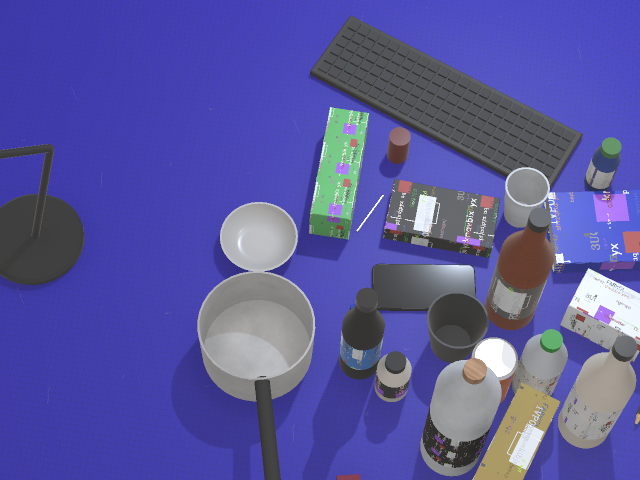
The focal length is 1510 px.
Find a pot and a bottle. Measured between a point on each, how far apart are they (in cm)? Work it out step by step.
Pot: pixel (257, 345), depth ≈ 225.6 cm
Bottle: pixel (521, 273), depth ≈ 211.0 cm
Offset across the image ≈ 39.2 cm
Depth offset = 225.6 - 211.0 = 14.6 cm
Distance = √(offset across the image² + depth offset²) = √(39.2² + 14.6²) = 41.8 cm
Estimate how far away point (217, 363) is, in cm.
224.1
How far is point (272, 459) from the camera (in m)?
2.059
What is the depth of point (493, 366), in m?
2.123
